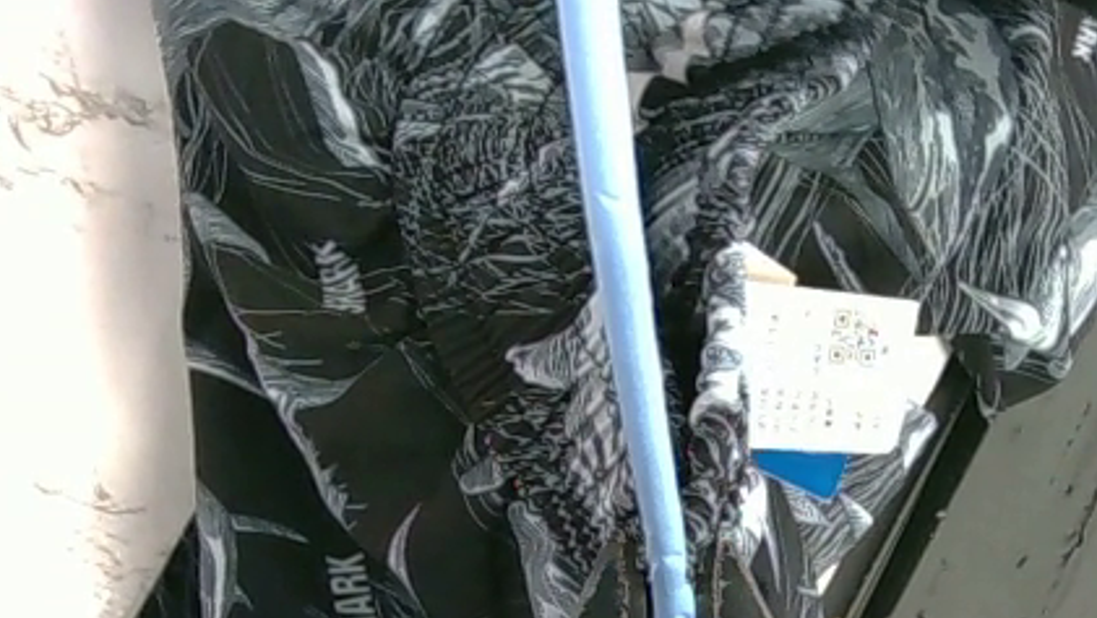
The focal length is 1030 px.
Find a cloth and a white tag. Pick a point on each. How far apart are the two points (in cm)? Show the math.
Cloth: pixel (897, 121), depth ≈ 29.9 cm
White tag: pixel (827, 361), depth ≈ 28.7 cm
Difference across the image ≈ 7.5 cm
Depth difference = 29.9 - 28.7 = 1.2 cm
Distance = sqrt(difference across the image^2 + depth difference^2) = sqrt(7.5^2 + 1.2^2) = 7.6 cm
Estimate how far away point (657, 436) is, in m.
0.11
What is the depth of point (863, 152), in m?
0.30
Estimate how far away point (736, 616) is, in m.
0.11
